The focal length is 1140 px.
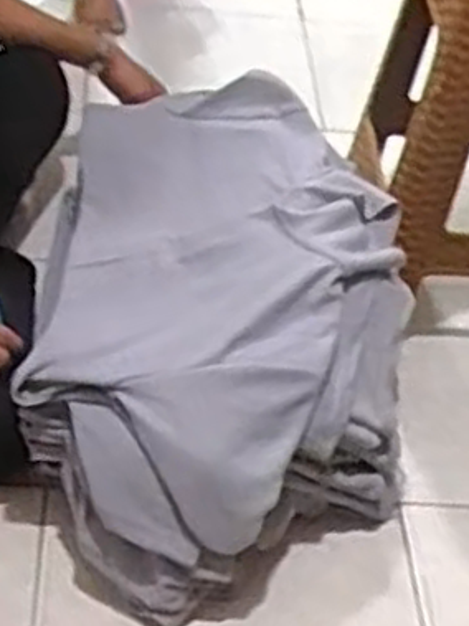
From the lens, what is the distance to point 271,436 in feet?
3.581

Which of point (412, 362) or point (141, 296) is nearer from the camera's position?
point (141, 296)

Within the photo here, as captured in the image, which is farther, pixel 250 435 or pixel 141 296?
pixel 141 296

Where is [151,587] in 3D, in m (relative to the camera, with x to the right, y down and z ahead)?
(-0.082, 0.271, 1.116)

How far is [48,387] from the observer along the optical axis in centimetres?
111.9

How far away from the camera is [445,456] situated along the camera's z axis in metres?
1.330

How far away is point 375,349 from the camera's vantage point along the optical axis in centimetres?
120.0

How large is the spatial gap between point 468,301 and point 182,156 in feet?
1.401

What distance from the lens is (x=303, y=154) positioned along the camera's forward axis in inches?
53.82

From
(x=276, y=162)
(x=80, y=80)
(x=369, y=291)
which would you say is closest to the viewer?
(x=369, y=291)

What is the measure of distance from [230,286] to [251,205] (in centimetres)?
12.7

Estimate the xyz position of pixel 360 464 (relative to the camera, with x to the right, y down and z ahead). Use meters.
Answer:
(0.135, 0.163, 1.218)

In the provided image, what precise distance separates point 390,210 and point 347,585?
438mm

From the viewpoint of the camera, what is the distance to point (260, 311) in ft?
3.861

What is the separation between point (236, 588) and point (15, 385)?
0.306 m

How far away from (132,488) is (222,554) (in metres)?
0.107

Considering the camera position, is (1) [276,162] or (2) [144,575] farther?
(1) [276,162]

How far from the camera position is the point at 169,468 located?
3.574 feet

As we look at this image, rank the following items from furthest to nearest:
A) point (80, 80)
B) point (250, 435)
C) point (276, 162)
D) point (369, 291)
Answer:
point (80, 80) > point (276, 162) > point (369, 291) > point (250, 435)

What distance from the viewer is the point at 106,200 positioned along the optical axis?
4.709ft

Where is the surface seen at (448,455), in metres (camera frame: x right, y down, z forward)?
(0.251, 0.167, 1.334)

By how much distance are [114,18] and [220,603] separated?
4.532ft

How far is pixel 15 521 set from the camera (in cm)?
122.1
